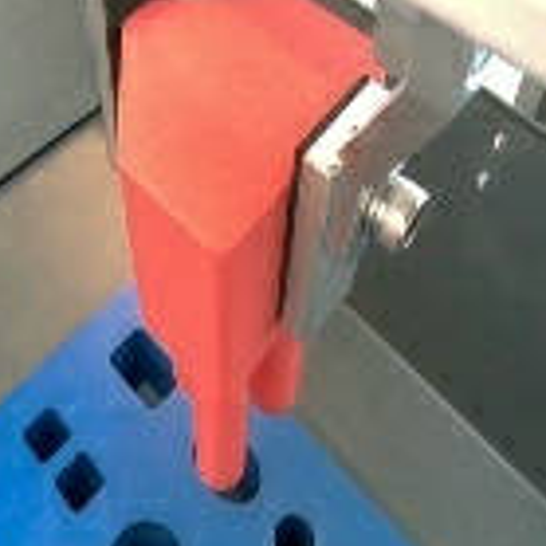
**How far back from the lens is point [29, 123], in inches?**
20.8 in from the camera.

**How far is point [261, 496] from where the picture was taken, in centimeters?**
Maybe 34.1 cm.

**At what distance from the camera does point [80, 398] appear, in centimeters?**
It's roughly 36.1 cm from the lens.

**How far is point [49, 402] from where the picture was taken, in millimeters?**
Around 358 mm.

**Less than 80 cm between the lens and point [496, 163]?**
Yes.

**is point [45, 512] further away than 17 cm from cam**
Yes.

